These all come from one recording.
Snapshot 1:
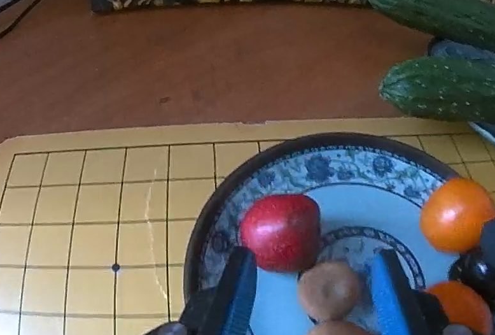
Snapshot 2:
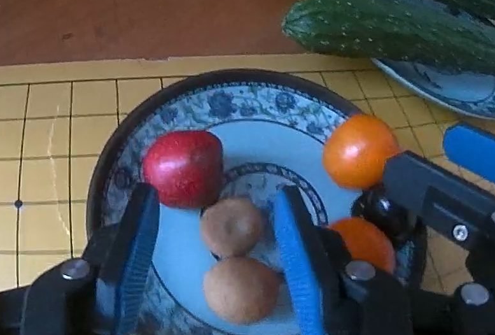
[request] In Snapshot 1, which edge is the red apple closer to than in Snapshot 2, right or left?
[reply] right
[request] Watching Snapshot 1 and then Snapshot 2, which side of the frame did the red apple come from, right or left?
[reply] right
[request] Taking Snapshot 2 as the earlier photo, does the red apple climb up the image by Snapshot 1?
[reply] no
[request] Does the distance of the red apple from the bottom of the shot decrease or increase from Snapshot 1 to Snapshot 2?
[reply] increase
